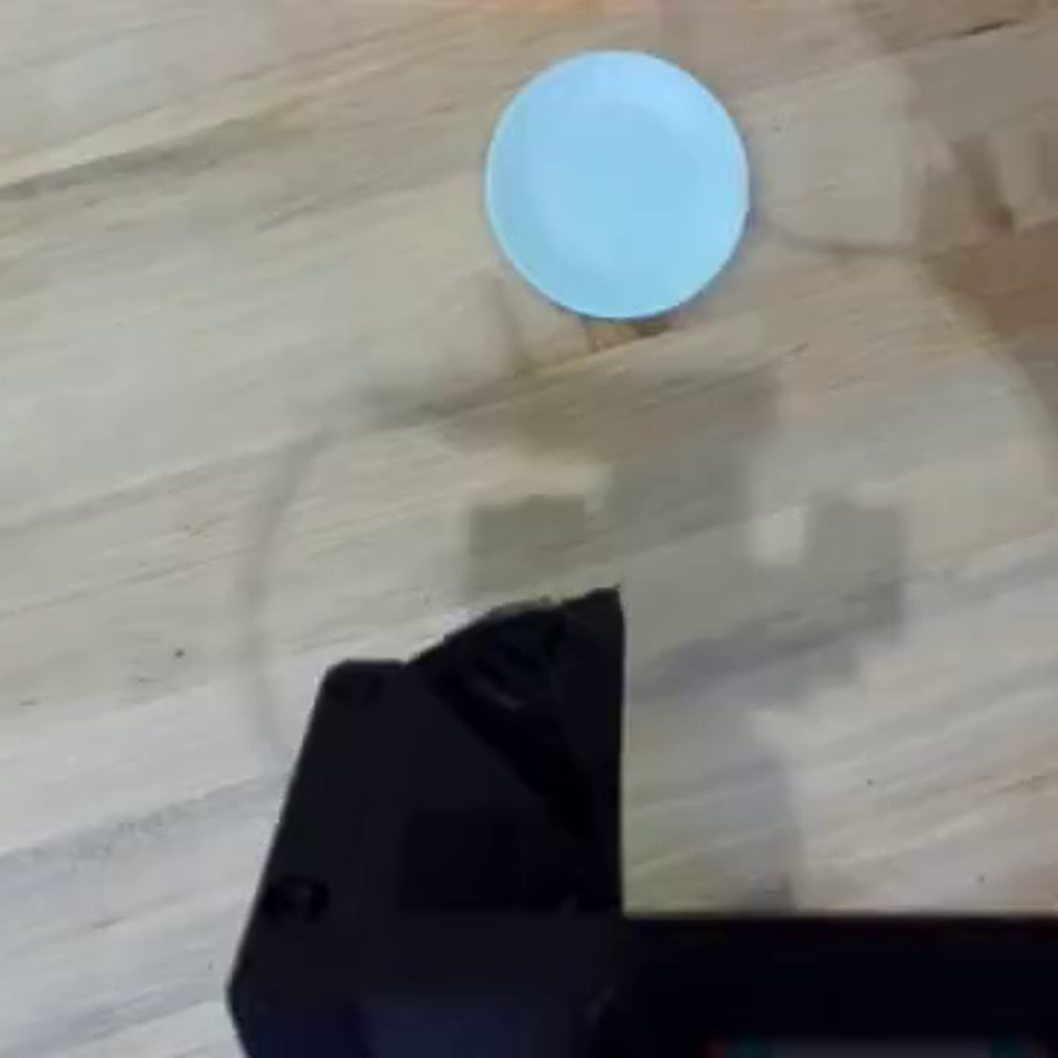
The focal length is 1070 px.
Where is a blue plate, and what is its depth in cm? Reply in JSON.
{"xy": [618, 180], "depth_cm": 46.8}
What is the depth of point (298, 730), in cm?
47.8
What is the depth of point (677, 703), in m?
0.489
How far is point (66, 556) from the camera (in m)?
0.465
